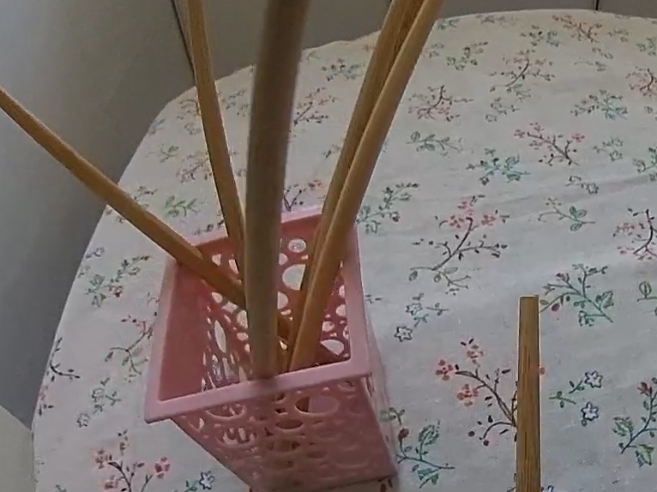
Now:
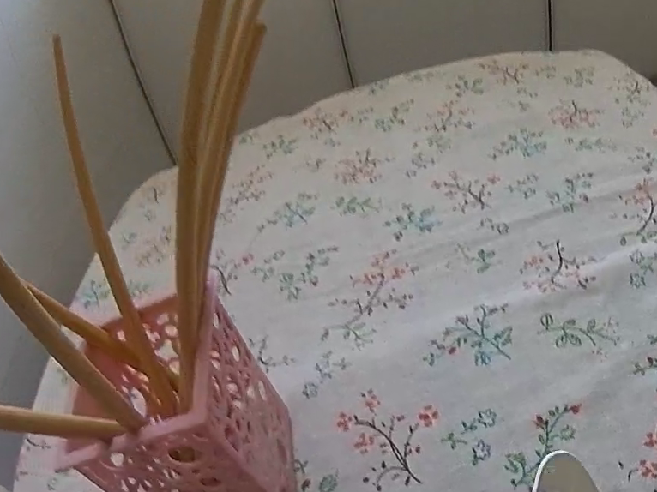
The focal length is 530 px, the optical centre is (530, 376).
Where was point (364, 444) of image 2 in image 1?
[468, 395]
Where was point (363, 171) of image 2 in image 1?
[438, 108]
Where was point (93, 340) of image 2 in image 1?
[186, 263]
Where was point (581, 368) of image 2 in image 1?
out of view
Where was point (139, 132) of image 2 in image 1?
[164, 43]
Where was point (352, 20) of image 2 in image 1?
out of view
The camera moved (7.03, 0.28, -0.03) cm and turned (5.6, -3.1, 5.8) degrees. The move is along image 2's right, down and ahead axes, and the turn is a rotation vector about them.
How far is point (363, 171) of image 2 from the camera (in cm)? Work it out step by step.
In image 1: (438, 108)
Lens distortion: too large to triangulate
Depth ~ 41.7 cm
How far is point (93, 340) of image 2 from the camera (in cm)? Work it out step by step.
In image 1: (186, 263)
Lens distortion: too large to triangulate
Depth ~ 17.4 cm
